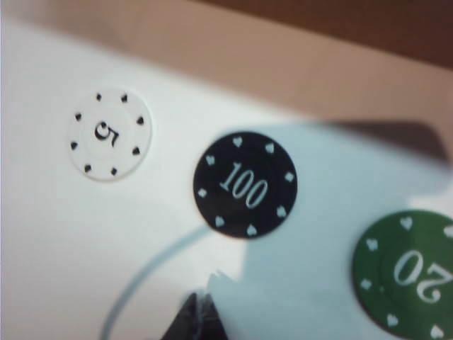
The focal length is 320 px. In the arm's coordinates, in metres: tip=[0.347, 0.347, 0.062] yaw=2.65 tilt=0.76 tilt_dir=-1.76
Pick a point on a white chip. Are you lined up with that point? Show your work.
White chip: pixel (109, 136)
Spot straight below the gripper: (223, 281)
Gap right in the picture ≈ -0.050 m
Gap up in the picture ≈ 0.055 m
Picture right, in the arm's axes = (cos(yaw), sin(yaw)) = (cos(2.65), sin(2.65)) = (-0.882, 0.472)
Picture up, in the arm's axes = (-sin(yaw), cos(yaw)) = (-0.472, -0.882)
Move = gap right · picture right + gap up · picture up = -0.050 · (-0.882, 0.472) + 0.055 · (-0.472, -0.882) = (0.018, -0.072) m
New position = tip + move = (0.347, 0.347) + (0.018, -0.072) = (0.365, 0.275) m
Length of the move = √(0.018² + (-0.072)²) = 0.074 m
Lined up (within 0.02 m)? 0.074 ≥ 0.02, so no
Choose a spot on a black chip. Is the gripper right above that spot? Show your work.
Black chip: pixel (245, 178)
Spot straight below the gripper: (223, 281)
Gap right in the picture ≈ 0.008 m
Gap up in the picture ≈ 0.037 m
Picture right, in the arm's axes = (cos(yaw), sin(yaw)) = (cos(2.65), sin(2.65)) = (-0.882, 0.472)
Picture up, in the arm's axes = (-sin(yaw), cos(yaw)) = (-0.472, -0.882)
Move = gap right · picture right + gap up · picture up = 0.008 · (-0.882, 0.472) + 0.037 · (-0.472, -0.882) = (-0.025, -0.029) m
New position = tip + move = (0.347, 0.347) + (-0.025, -0.029) = (0.322, 0.318) m
Length of the move = √((-0.025)² + (-0.029)²) = 0.038 m
Lined up (within 0.02 m)? 0.038 ≥ 0.02, so no
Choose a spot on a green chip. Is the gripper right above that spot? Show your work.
Green chip: pixel (403, 255)
Spot straight below the gripper: (223, 281)
Gap right in the picture ≈ 0.059 m
Gap up in the picture ≈ 0.012 m
Picture right, in the arm's axes = (cos(yaw), sin(yaw)) = (cos(2.65), sin(2.65)) = (-0.882, 0.472)
Picture up, in the arm's axes = (-sin(yaw), cos(yaw)) = (-0.472, -0.882)
Move = gap right · picture right + gap up · picture up = 0.059 · (-0.882, 0.472) + 0.012 · (-0.472, -0.882) = (-0.058, 0.017) m
New position = tip + move = (0.347, 0.347) + (-0.058, 0.017) = (0.289, 0.364) m
Length of the move = √((-0.058)² + 0.017²) = 0.060 m
Lined up (within 0.02 m)? 0.060 ≥ 0.02, so no
